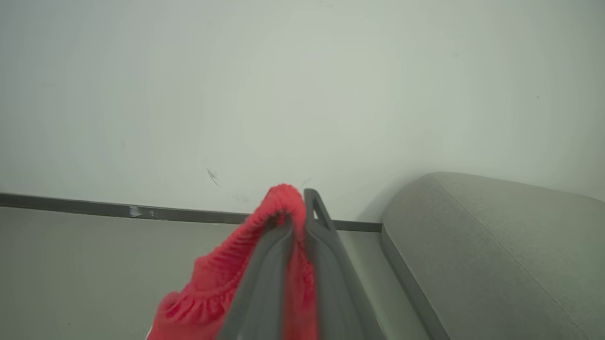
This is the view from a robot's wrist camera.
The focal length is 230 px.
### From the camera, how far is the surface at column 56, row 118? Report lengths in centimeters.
Close to 45.4 cm.

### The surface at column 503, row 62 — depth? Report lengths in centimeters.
53.9 cm.

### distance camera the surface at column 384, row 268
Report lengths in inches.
28.5 in.

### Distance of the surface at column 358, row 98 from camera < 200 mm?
No.

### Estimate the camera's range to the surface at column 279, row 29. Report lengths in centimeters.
43.1 cm from the camera.

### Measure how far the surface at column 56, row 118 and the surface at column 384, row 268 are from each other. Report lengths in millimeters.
Best guess: 921 mm.

